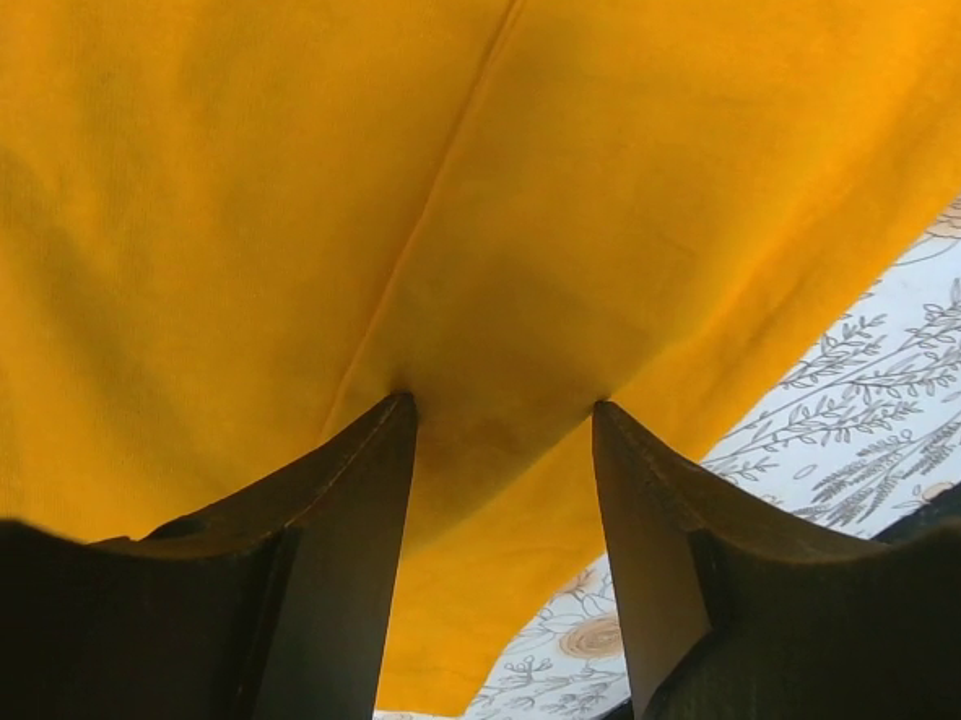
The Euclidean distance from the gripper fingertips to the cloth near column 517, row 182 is 54 mm.
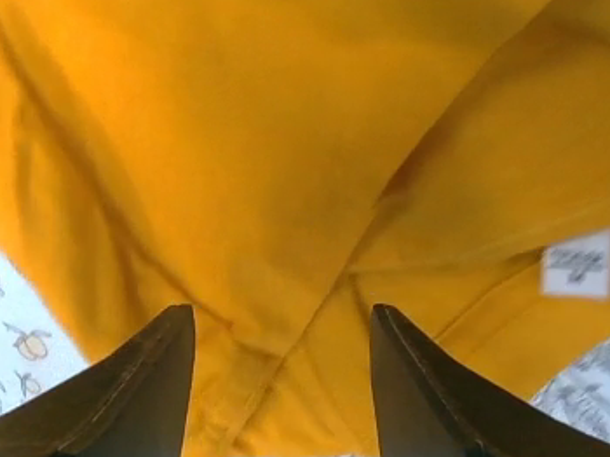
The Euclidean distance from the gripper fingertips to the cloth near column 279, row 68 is 54 mm.
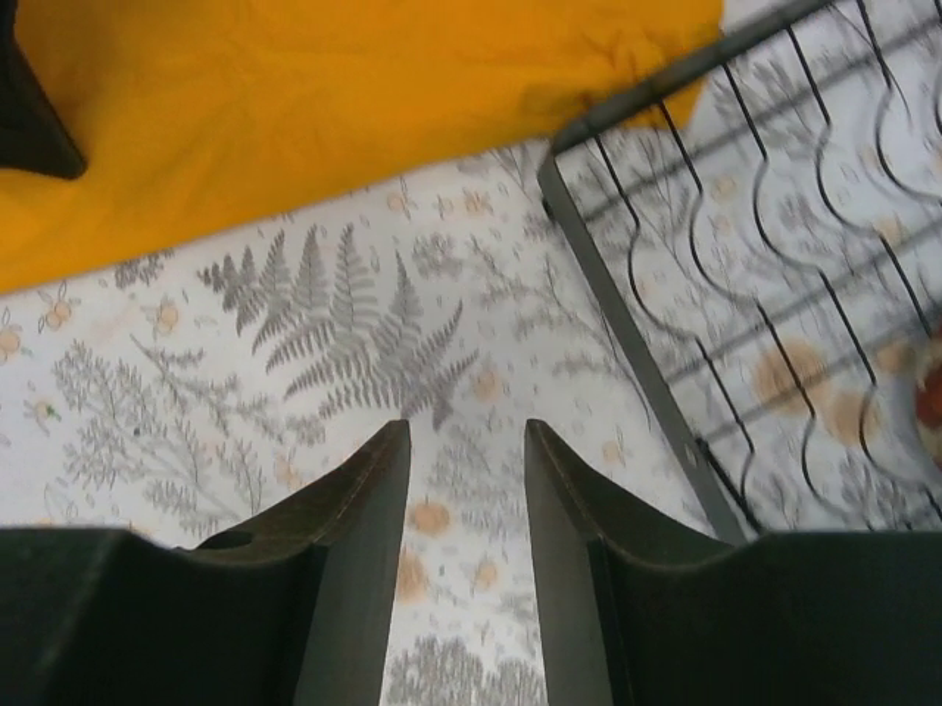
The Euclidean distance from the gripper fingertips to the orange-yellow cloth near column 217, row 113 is 245 mm.
